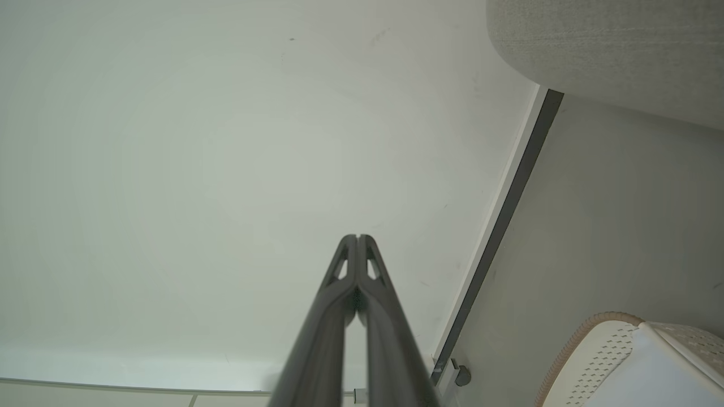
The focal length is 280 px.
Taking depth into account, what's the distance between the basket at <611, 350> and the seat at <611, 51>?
As the crow flies, the basket at <611, 350> to the seat at <611, 51> is 15.7 in.

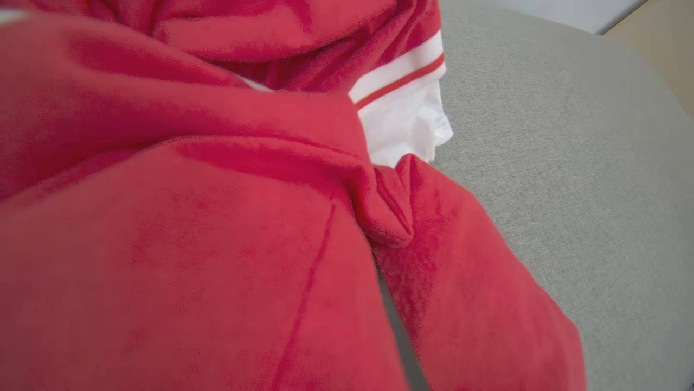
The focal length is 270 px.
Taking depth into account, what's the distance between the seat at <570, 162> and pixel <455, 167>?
As the crow flies, the seat at <570, 162> to pixel <455, 167> is 3.5 in.

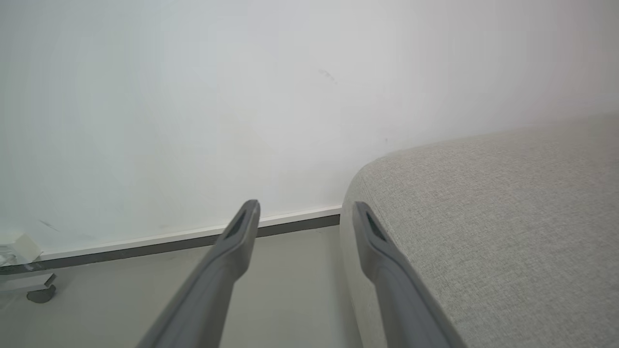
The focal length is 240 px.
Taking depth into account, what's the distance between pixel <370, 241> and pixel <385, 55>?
As the crow flies, pixel <370, 241> to pixel <385, 55> is 21.0 in.

